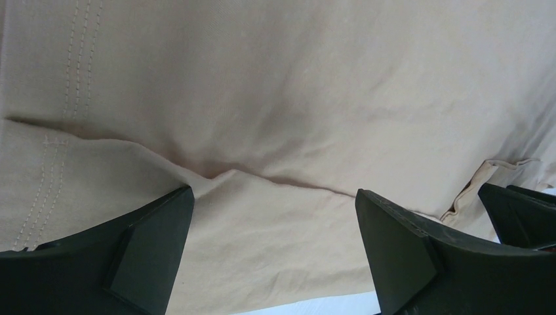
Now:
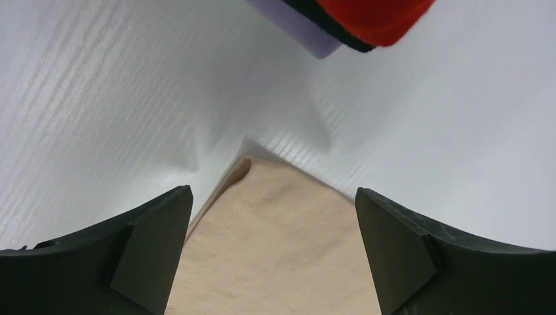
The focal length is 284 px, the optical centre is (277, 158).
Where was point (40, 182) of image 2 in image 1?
out of view
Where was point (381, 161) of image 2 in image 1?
out of view
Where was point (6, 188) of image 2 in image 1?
out of view
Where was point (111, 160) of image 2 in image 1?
out of view
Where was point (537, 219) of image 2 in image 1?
out of view
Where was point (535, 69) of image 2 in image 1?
out of view
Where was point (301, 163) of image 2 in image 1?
out of view
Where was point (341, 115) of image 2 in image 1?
out of view
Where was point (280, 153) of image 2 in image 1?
out of view
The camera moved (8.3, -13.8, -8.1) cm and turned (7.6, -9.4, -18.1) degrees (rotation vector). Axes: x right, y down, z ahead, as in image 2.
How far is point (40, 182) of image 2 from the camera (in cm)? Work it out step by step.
Same point in image 1: out of view, so can't triangulate
Estimated depth ≈ 14.9 cm
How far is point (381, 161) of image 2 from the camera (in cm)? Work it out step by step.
Same point in image 1: out of view, so can't triangulate
Estimated depth ≈ 18.1 cm
